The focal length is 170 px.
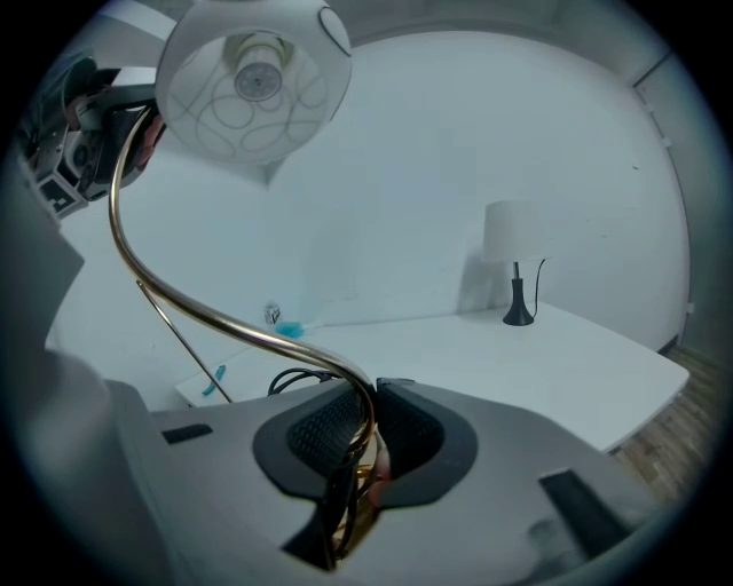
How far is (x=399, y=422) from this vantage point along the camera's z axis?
0.08 meters

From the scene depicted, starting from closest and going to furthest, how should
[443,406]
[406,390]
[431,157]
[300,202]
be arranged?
[443,406]
[406,390]
[431,157]
[300,202]

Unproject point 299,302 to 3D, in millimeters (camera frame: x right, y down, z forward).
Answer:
(-339, 53, 828)

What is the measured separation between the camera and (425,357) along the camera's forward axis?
390 mm

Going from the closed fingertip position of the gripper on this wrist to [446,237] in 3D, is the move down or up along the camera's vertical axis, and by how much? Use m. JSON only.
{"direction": "up", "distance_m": 0.261}

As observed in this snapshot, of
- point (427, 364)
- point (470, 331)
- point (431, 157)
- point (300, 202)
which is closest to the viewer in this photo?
point (427, 364)

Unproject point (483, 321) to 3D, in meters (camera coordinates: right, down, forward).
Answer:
(0.392, 0.098, 0.516)

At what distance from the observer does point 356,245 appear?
70.6 cm

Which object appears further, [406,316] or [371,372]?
[406,316]

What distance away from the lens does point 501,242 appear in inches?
15.23

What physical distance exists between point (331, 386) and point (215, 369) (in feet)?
2.10

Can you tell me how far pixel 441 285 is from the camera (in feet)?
2.11

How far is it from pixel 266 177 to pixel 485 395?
1243 mm

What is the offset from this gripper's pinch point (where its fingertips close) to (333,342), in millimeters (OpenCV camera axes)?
(-112, 126, 482)

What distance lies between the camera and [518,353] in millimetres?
299

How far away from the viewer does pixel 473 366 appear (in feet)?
1.01

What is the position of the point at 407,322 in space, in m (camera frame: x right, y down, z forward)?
(0.158, 0.121, 0.677)

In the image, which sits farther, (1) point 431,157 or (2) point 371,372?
(1) point 431,157

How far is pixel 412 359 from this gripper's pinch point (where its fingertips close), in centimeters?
32.9

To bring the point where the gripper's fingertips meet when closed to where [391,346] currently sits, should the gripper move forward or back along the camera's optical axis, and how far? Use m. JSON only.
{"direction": "forward", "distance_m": 0.382}

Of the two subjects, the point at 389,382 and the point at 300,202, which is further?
the point at 300,202

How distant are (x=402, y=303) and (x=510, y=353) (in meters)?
0.43

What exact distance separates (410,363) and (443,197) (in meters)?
0.60

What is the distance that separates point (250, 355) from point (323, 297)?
39.5cm

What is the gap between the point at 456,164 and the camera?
1.789 ft

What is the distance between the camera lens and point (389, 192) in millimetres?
636

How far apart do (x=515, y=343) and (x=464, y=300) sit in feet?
1.01
